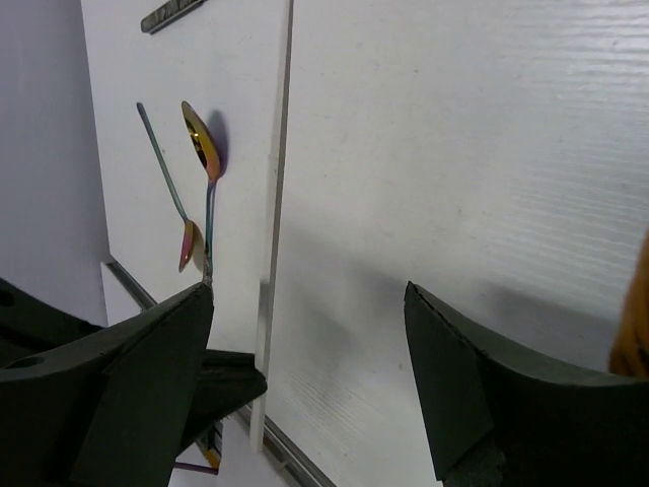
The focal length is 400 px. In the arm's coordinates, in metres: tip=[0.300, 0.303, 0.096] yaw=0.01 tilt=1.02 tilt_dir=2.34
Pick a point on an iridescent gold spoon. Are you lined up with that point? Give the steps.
Iridescent gold spoon: at (190, 233)
Where the gripper would land if lowered straight down: (431, 259)
Gap right in the image ≈ -0.265 m
Gap up in the image ≈ -0.022 m (as if seen from straight overhead; perspective puts the point's pixel above the landing spot)
Image right, in the arm's axes = (cos(yaw), sin(yaw)) = (cos(0.01), sin(0.01)) = (1.000, 0.010)
Image up, in the arm's axes = (-sin(yaw), cos(yaw)) = (-0.010, 1.000)
Move = gap right × image right + gap up × image up = -0.265 × (1.000, 0.010) + (-0.022) × (-0.010, 1.000) = (-0.265, -0.025) m
Target = tip + move = (0.300, 0.303) + (-0.265, -0.025) = (0.035, 0.278) m
Distance to move = √((-0.265)² + (-0.025)²) = 0.266 m
Lined up (within 0.02 m)? 0.266 ≥ 0.02, so no
